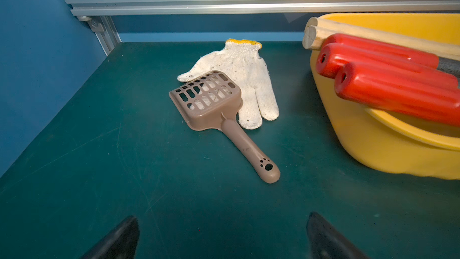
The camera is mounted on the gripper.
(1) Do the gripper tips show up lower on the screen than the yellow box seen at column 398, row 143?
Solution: Yes.
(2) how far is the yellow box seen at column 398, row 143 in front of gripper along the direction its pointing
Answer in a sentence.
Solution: The fingertips would come level with the yellow box seen at column 398, row 143 after a forward move of 4.9 centimetres.
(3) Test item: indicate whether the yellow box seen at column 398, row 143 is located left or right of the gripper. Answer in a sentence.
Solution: To line up with the yellow box seen at column 398, row 143, the gripper must shift right.
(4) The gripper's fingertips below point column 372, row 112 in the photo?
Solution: Yes.
